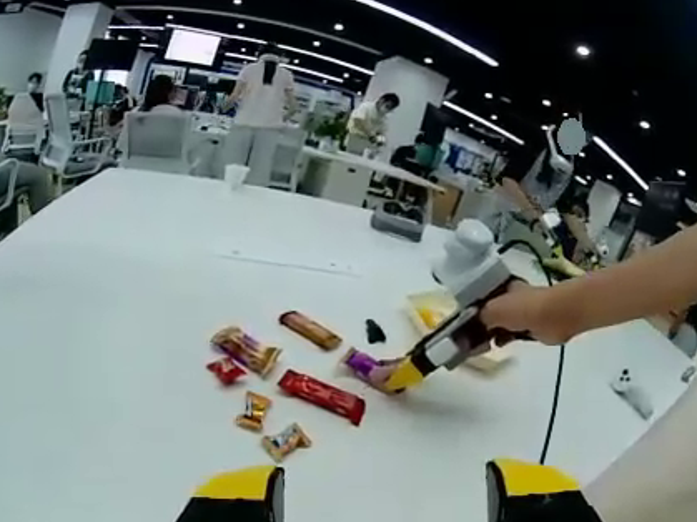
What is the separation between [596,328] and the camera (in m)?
0.283

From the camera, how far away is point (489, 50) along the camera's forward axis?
3846 mm

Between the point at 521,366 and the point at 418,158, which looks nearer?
the point at 521,366

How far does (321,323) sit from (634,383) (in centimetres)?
67.4

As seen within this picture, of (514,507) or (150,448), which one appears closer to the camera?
(514,507)

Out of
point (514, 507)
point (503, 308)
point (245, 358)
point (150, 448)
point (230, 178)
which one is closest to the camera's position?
point (514, 507)

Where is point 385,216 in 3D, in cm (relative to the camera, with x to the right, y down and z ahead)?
(10.9, -13.4, 106.2)

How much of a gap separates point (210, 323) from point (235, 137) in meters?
2.285

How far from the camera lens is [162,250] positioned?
1.860 feet

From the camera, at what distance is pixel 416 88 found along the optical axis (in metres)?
5.409

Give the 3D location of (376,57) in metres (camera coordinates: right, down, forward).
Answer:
(0.427, -3.716, 5.633)

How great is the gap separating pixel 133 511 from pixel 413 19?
457.4 cm

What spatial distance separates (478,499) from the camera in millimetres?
272

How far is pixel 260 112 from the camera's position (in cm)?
230.0

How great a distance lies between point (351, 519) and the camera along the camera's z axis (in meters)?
0.232

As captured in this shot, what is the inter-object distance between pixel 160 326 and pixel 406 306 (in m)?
0.392

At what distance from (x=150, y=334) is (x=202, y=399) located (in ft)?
0.394

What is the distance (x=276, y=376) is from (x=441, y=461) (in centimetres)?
20.3

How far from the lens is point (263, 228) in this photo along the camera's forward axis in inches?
31.62

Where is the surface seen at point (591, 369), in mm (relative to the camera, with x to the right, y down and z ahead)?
(531, 227, 613)

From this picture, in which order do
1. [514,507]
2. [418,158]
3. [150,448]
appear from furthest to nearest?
[418,158] > [150,448] > [514,507]

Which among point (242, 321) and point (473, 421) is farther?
point (242, 321)

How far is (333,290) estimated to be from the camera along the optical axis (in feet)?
2.022
